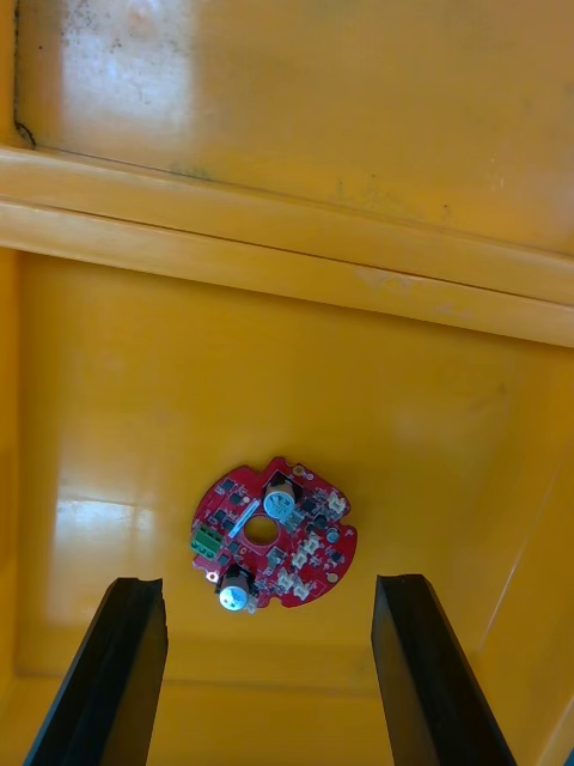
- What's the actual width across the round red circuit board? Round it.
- 9 centimeters
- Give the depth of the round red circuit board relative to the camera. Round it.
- 27 centimeters
